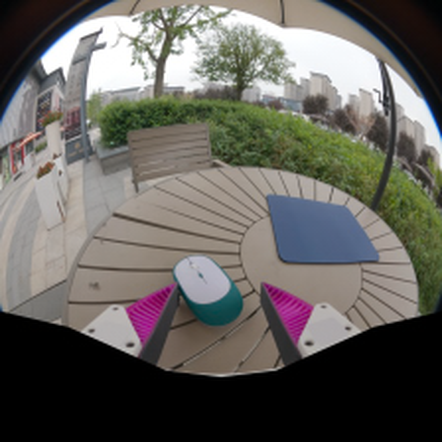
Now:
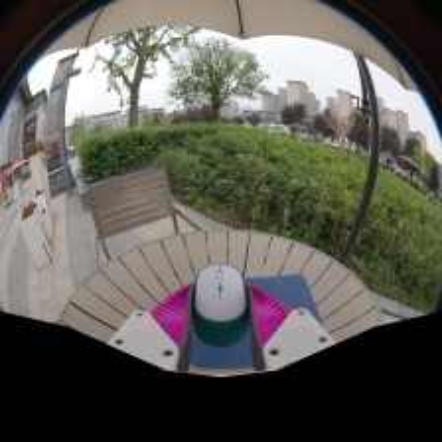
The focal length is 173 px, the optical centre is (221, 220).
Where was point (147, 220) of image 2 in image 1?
[185, 168]
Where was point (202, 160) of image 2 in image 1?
[228, 133]
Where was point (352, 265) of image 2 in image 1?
hidden
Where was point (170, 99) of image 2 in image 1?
[195, 76]
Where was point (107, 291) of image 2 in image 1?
[166, 199]
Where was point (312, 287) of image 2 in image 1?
[355, 217]
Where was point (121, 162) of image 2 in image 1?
hidden
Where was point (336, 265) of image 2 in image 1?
[369, 210]
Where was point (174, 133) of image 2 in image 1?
[200, 107]
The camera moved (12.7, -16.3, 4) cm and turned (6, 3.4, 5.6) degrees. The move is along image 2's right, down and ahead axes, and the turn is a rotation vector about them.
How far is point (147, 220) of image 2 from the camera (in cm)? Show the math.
Match in image 1: (185, 168)
Lens distortion: too large to triangulate
Depth by eye ≈ 87.8 cm
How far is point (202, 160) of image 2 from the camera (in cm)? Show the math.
Match in image 1: (228, 133)
Lens distortion: too large to triangulate
Depth by eye ≈ 229.2 cm
